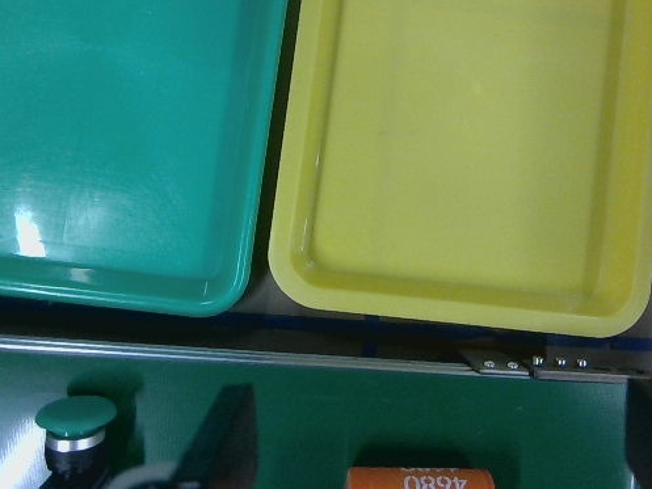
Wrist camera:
Query: As the image shows it, is the yellow tray at (471, 160) left or right of the green-capped button?
Result: Right
Query: Determine whether the yellow tray at (471, 160) is down or up from the green-capped button in the image.
Result: Up
Query: Would going 7 cm forward leave the gripper's fingertips short of the green-capped button? (Y/N)
Result: Y
